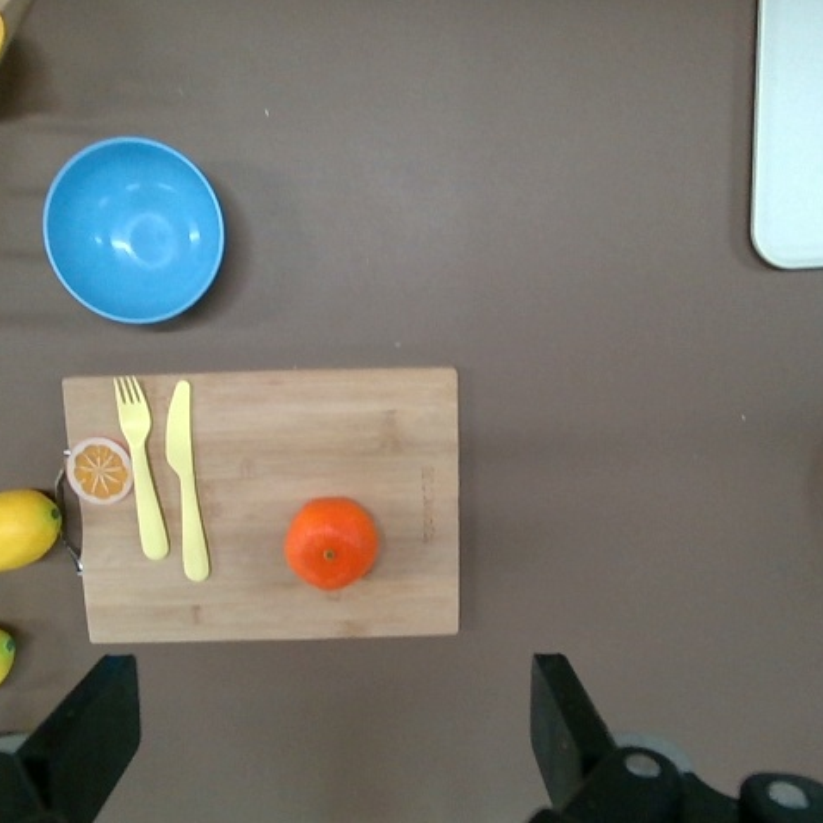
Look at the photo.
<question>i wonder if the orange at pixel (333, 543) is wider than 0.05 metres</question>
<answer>Yep.</answer>
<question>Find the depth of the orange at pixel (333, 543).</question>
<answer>Approximately 0.519 metres.</answer>
